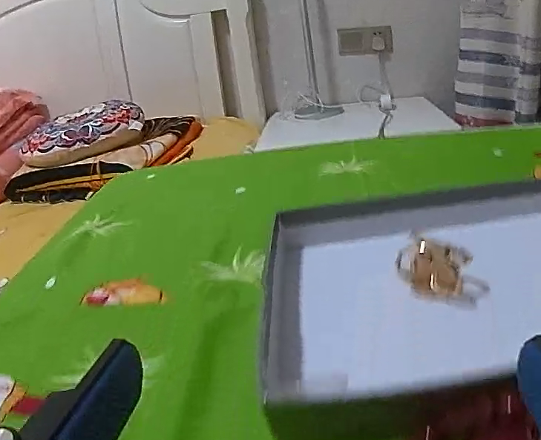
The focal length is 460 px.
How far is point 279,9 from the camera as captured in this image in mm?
1344

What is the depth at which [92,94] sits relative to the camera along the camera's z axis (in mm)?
1477

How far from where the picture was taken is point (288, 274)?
0.952 feet

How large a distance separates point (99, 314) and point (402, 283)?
0.200 m

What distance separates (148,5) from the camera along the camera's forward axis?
133.5 centimetres

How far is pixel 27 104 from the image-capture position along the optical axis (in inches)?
55.99

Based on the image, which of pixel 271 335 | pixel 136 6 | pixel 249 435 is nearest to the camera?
pixel 249 435

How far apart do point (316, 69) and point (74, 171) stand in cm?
81.1

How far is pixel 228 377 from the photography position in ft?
0.736

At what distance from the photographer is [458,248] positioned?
28.6 cm

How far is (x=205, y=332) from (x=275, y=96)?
51.05 inches

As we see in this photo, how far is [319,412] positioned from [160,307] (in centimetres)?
15.4

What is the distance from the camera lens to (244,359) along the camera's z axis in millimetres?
235

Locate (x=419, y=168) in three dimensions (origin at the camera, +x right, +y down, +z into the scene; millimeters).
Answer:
(146, -52, 434)

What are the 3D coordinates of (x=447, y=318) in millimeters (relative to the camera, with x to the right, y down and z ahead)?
(94, 54, 230)

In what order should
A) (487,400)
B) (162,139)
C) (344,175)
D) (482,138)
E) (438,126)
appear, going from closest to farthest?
(487,400) → (344,175) → (482,138) → (438,126) → (162,139)

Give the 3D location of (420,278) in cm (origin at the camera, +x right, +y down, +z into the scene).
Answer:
(8.5, 3.4, 25.1)

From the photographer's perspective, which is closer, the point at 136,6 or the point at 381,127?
the point at 381,127

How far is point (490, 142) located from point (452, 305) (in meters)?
0.308

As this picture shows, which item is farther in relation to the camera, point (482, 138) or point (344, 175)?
point (482, 138)

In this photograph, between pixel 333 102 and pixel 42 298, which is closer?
pixel 42 298

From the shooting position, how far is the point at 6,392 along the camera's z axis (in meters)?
0.232

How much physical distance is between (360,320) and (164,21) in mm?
1368
